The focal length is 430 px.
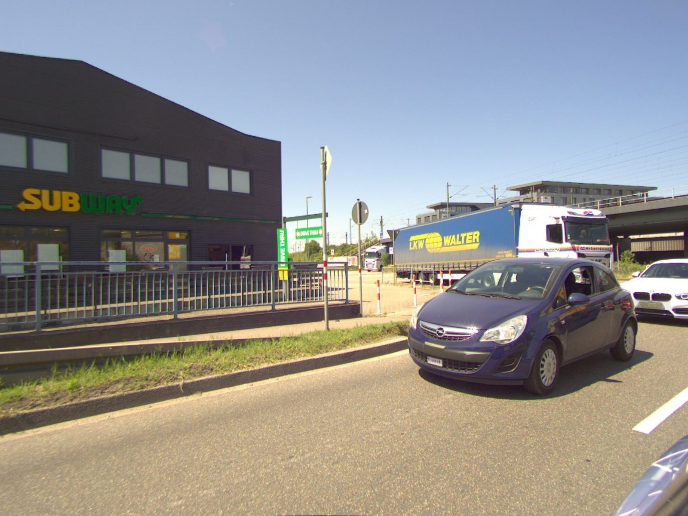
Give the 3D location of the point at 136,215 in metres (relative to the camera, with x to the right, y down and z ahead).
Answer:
(-7.93, -1.57, 15.91)

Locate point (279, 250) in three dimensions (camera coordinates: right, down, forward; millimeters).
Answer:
(-2651, -282, 17263)

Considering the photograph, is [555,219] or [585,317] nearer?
[585,317]

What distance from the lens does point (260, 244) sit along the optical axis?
66.4ft

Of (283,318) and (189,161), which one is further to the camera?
(189,161)

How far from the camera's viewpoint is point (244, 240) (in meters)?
19.6

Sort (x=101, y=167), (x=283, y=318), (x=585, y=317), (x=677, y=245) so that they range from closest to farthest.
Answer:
(x=585, y=317), (x=283, y=318), (x=101, y=167), (x=677, y=245)

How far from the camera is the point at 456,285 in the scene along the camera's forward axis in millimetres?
6276

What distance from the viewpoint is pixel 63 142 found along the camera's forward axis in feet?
47.4

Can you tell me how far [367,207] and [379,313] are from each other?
2880 millimetres

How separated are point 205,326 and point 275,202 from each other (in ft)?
43.9

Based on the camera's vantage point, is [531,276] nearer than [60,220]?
Yes

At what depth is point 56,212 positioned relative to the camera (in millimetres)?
13920

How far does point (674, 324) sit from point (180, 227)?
16000mm

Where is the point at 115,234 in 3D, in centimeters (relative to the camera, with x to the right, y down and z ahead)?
(-1048, -101, 1905)

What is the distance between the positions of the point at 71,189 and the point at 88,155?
4.43 feet

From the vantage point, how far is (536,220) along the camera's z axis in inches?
772

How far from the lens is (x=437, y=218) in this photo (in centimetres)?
2744

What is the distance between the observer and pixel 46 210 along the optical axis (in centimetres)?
1367

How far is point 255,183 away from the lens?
20.1 metres

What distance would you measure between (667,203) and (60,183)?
47954 mm

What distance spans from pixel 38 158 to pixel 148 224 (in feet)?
13.4

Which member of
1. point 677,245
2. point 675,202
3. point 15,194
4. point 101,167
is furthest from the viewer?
point 677,245
